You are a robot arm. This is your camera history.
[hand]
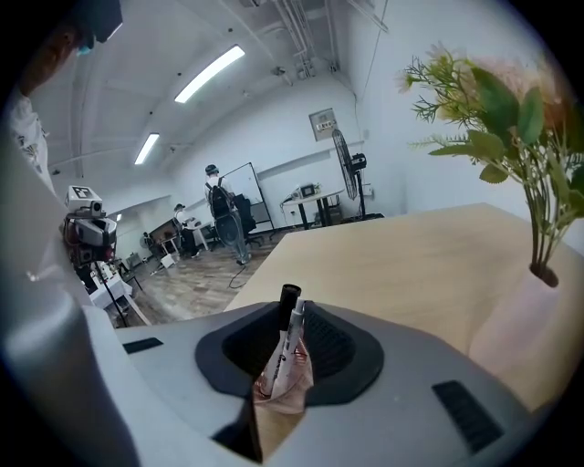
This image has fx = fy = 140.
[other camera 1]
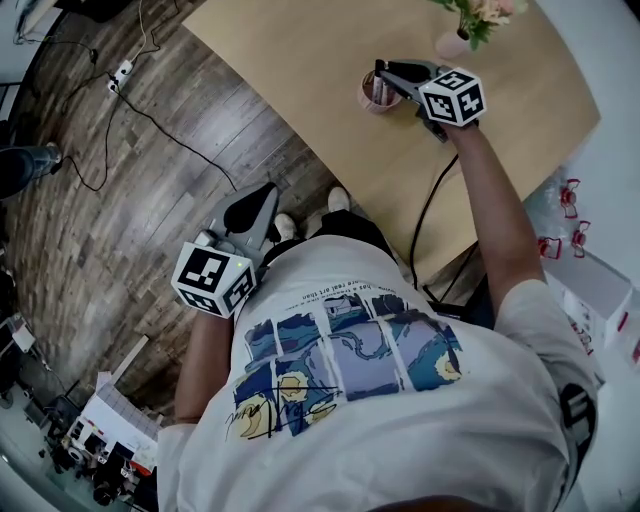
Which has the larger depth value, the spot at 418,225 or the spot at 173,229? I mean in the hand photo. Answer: spot at 173,229
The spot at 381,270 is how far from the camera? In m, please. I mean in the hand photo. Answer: 0.26
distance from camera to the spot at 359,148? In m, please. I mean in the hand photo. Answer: 2.17
